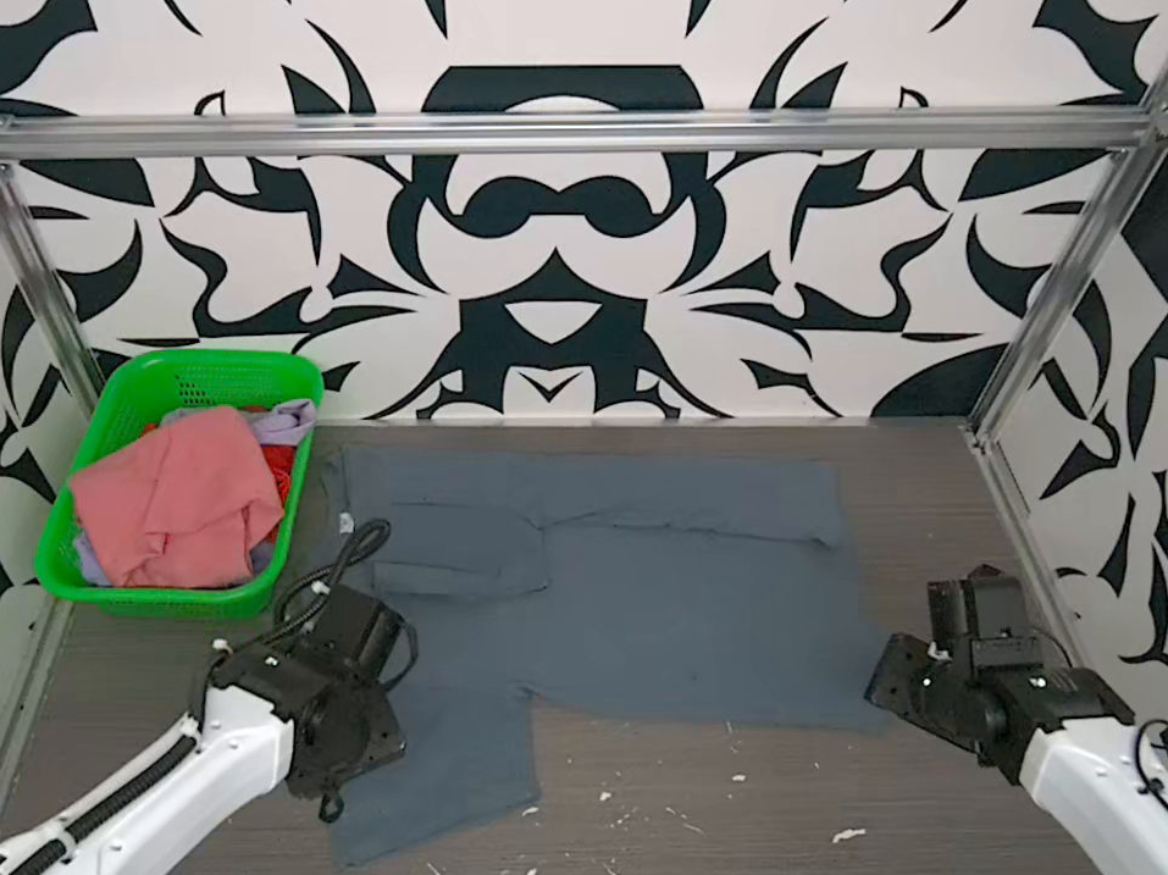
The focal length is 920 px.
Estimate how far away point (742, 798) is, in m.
0.918
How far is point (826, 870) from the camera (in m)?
0.867
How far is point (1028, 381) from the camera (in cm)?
118.9
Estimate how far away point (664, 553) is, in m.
1.105
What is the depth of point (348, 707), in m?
0.651
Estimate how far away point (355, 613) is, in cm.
68.8
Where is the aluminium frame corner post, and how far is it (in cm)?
(1009, 386), 120.2 cm
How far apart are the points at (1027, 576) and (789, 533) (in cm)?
29.2
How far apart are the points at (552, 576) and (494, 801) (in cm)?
27.3
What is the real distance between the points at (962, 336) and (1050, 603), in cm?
34.8
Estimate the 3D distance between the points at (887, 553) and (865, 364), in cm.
26.2
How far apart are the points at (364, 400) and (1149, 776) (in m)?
0.975
